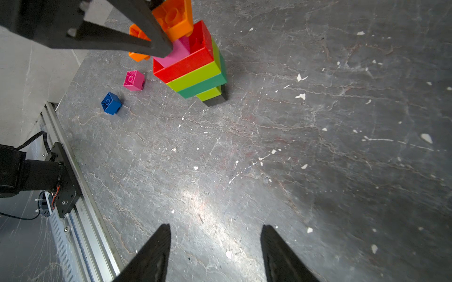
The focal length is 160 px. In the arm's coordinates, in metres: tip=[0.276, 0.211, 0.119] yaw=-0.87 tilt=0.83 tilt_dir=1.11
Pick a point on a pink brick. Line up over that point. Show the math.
Pink brick: at (181, 45)
Spot straight below the gripper: (256, 210)
Gap right in the picture ≈ -0.037 m
Gap up in the picture ≈ 0.140 m
Picture right, in the arm's axes = (cos(yaw), sin(yaw)) = (cos(-0.87), sin(-0.87)) = (0.645, -0.764)
Picture up, in the arm's axes = (-sin(yaw), cos(yaw)) = (0.764, 0.645)
Move = gap right · picture right + gap up · picture up = -0.037 · (0.645, -0.764) + 0.140 · (0.764, 0.645) = (0.083, 0.119) m
Target = tip + move = (0.276, 0.211) + (0.083, 0.119) = (0.359, 0.330) m
Distance to move = √(0.083² + 0.119²) = 0.145 m
Lined up to begin with (within 0.02 m)? 0.145 ≥ 0.02, so no
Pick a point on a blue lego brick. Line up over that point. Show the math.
Blue lego brick: at (112, 104)
Spot straight below the gripper: (256, 210)
Gap right in the picture ≈ -0.287 m
Gap up in the picture ≈ 0.184 m
Picture right, in the arm's axes = (cos(yaw), sin(yaw)) = (cos(-0.87), sin(-0.87)) = (0.645, -0.764)
Picture up, in the arm's axes = (-sin(yaw), cos(yaw)) = (0.764, 0.645)
Move = gap right · picture right + gap up · picture up = -0.287 · (0.645, -0.764) + 0.184 · (0.764, 0.645) = (-0.045, 0.338) m
Target = tip + move = (0.276, 0.211) + (-0.045, 0.338) = (0.231, 0.549) m
Distance to move = √((-0.045)² + 0.338²) = 0.341 m
Lined up to begin with (within 0.02 m)? 0.341 ≥ 0.02, so no
